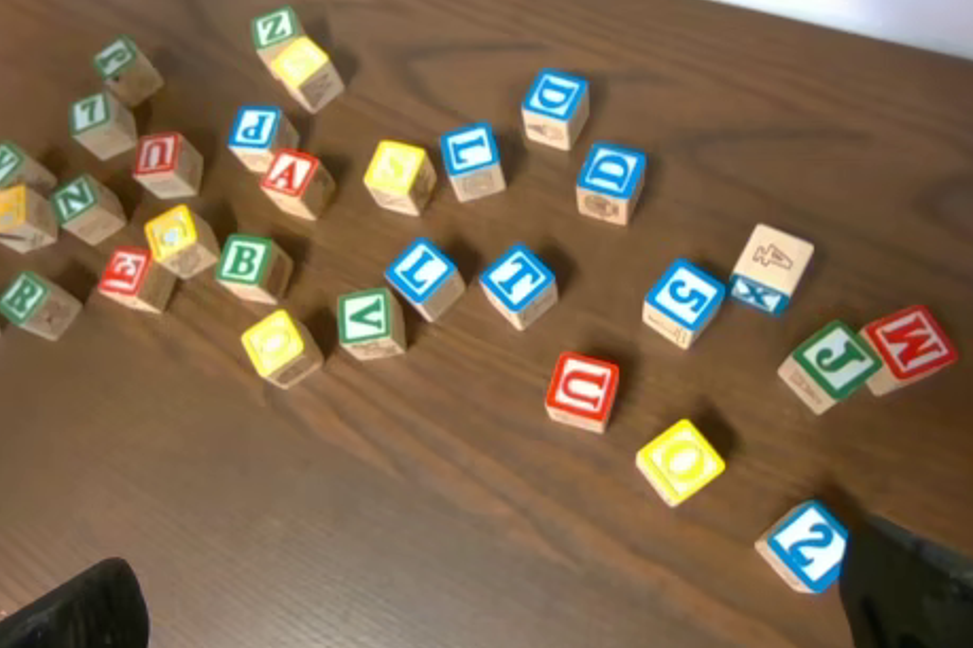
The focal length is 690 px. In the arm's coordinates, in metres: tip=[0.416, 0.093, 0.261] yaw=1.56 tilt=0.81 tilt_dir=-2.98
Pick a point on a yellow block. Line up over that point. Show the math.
Yellow block: at (679, 462)
Where the gripper would land: (563, 605)
Offset right in the picture ≈ 0.058 m
Offset up in the picture ≈ 0.063 m
Picture right, in the arm's axes = (cos(yaw), sin(yaw)) = (cos(1.56), sin(1.56)) = (0.011, 1.000)
Picture up, in the arm's axes = (-sin(yaw), cos(yaw)) = (-1.000, 0.011)
Move = offset right × picture right + offset up × picture up = 0.058 × (0.011, 1.000) + 0.063 × (-1.000, 0.011) = (-0.062, 0.059) m
New position = tip + move = (0.416, 0.093) + (-0.062, 0.059) = (0.354, 0.152) m
Distance to move = √((-0.062)² + 0.059²) = 0.086 m
Lined up before moving (within 0.02 m)? 0.086 ≥ 0.02, so no
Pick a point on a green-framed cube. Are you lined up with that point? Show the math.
Green-framed cube: at (369, 308)
Where the gripper would land: (563, 605)
Offset right in the picture ≈ -0.098 m
Offset up in the picture ≈ 0.152 m
Picture right, in the arm's axes = (cos(yaw), sin(yaw)) = (cos(1.56), sin(1.56)) = (0.011, 1.000)
Picture up, in the arm's axes = (-sin(yaw), cos(yaw)) = (-1.000, 0.011)
Move = offset right × picture right + offset up × picture up = -0.098 × (0.011, 1.000) + 0.152 × (-1.000, 0.011) = (-0.153, -0.096) m
New position = tip + move = (0.416, 0.093) + (-0.153, -0.096) = (0.263, -0.003) m
Distance to move = √((-0.153)² + (-0.096)²) = 0.181 m
Lined up (within 0.02 m)? 0.181 ≥ 0.02, so no
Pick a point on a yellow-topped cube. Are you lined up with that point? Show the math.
Yellow-topped cube: at (401, 176)
Where the gripper would land: (563, 605)
Offset right in the picture ≈ -0.082 m
Offset up in the picture ≈ 0.232 m
Picture right, in the arm's axes = (cos(yaw), sin(yaw)) = (cos(1.56), sin(1.56)) = (0.011, 1.000)
Picture up, in the arm's axes = (-sin(yaw), cos(yaw)) = (-1.000, 0.011)
Move = offset right × picture right + offset up × picture up = -0.082 × (0.011, 1.000) + 0.232 × (-1.000, 0.011) = (-0.233, -0.079) m
New position = tip + move = (0.416, 0.093) + (-0.233, -0.079) = (0.183, 0.014) m
Distance to move = √((-0.233)² + (-0.079)²) = 0.246 m
Lined up (within 0.02 m)? 0.246 ≥ 0.02, so no
